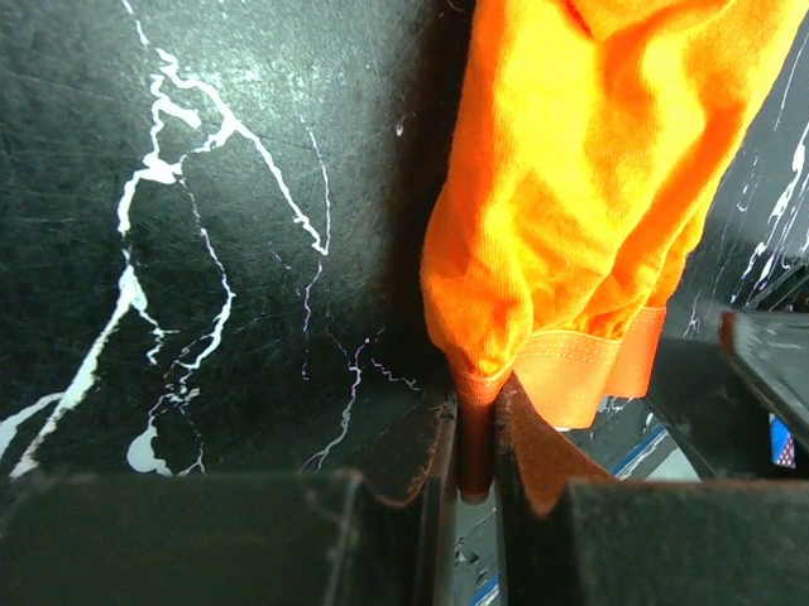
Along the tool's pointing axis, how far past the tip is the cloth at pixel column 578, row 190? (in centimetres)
0.8
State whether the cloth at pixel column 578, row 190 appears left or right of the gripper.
right
